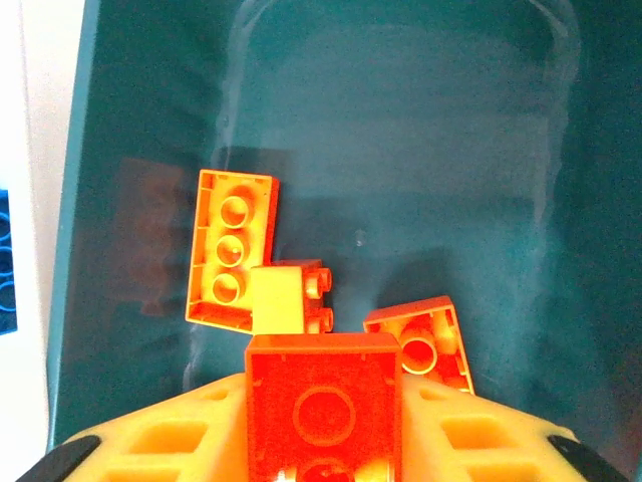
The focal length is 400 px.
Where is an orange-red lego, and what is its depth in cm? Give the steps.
Location: (324, 392)
Endpoints: (247, 407), (400, 407)
Size in the image = 400 - 247 = 153 px
True size ≈ 3.0 cm
Depth = focal length · true size / size in the image = 400 · 3.0 / 153 = 7.8 cm
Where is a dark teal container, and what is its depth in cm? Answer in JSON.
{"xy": [451, 145], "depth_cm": 15.3}
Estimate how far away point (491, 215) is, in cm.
15.0
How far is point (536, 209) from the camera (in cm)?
14.6
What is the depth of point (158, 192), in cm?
15.0
